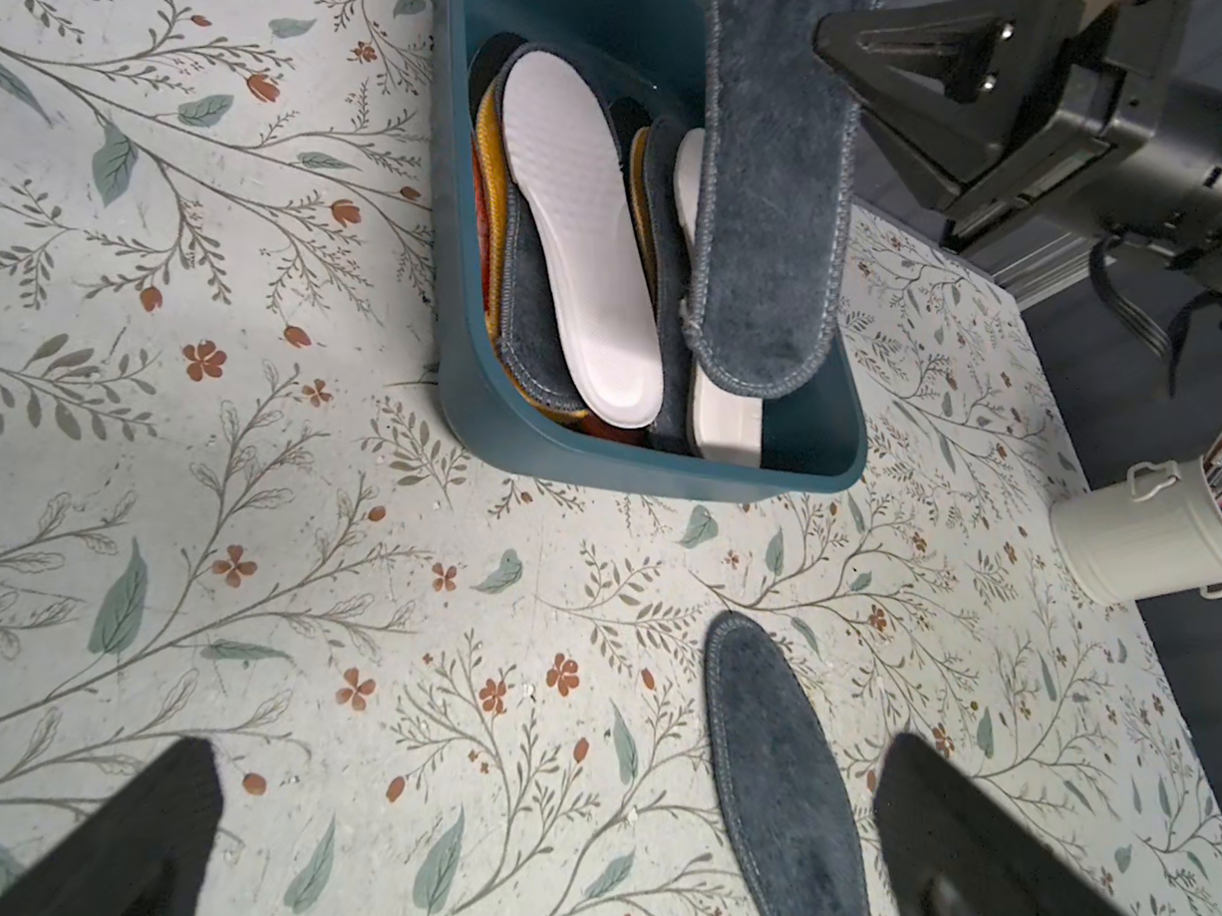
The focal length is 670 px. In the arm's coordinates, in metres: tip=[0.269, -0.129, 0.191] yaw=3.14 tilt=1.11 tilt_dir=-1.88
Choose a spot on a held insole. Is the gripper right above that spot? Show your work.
Held insole: pixel (780, 104)
Where the gripper would land: (277, 807)
Offset right in the picture ≈ 0.109 m
Offset up in the picture ≈ 0.215 m
Picture right, in the arm's axes = (cos(yaw), sin(yaw)) = (cos(3.14), sin(3.14)) = (-1.000, 0.002)
Picture up, in the arm's axes = (-sin(yaw), cos(yaw)) = (-0.002, -1.000)
Move = offset right · picture right + offset up · picture up = 0.109 · (-1.000, 0.002) + 0.215 · (-0.002, -1.000) = (-0.109, -0.215) m
New position = tip + move = (0.269, -0.129) + (-0.109, -0.215) = (0.160, -0.344) m
Distance to move = √((-0.109)² + (-0.215)²) = 0.241 m
Lined up (within 0.02 m)? 0.241 ≥ 0.02, so no
